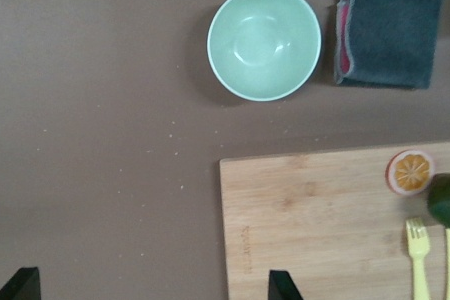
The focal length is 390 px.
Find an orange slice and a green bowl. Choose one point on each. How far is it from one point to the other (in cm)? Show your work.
Orange slice: at (411, 167), depth: about 46.9 cm
Green bowl: at (264, 36), depth: about 44.2 cm
Difference across the image: about 24.0 cm
Depth difference = 46.9 - 44.2 = 2.7 cm
Straight-line distance = sqrt(difference across the image^2 + depth difference^2) = sqrt(24.0^2 + 2.7^2) = 24.2 cm
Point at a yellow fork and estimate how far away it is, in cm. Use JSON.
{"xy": [415, 229], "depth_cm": 48.4}
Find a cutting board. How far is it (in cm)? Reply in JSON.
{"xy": [317, 216], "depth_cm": 48.8}
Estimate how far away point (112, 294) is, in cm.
53.2
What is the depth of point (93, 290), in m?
0.53
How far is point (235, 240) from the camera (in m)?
0.50
